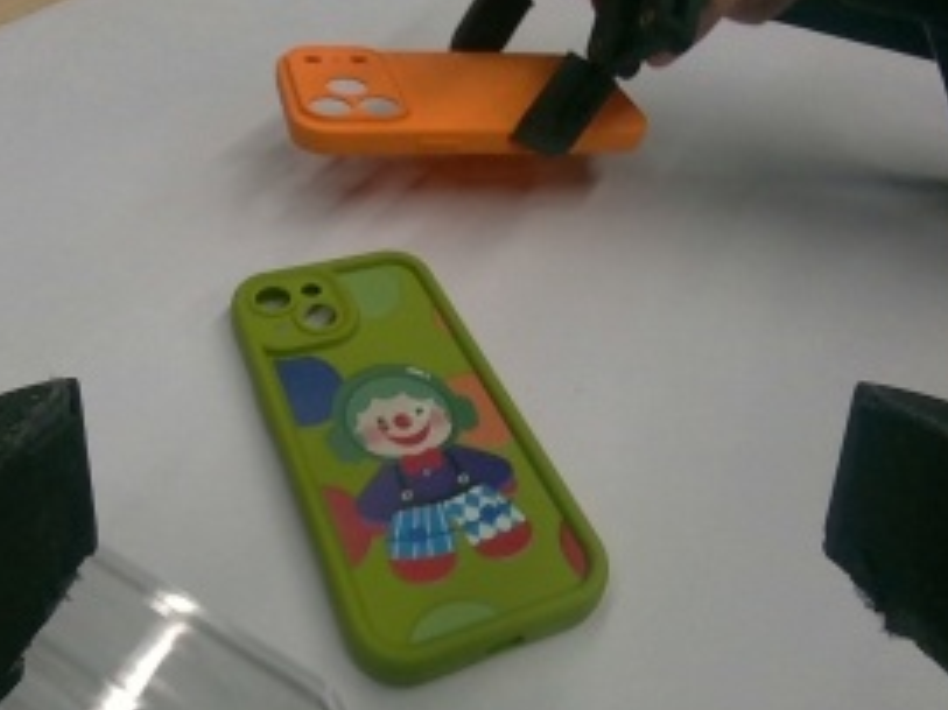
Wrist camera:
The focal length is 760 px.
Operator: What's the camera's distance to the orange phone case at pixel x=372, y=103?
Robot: Its depth is about 30.3 cm.
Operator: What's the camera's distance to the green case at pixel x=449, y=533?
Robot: Its depth is about 21.3 cm.
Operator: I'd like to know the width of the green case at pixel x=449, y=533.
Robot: Maybe 7.5 cm.
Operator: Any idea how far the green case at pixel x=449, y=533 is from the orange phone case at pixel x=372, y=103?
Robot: Around 17.7 cm, point to point.
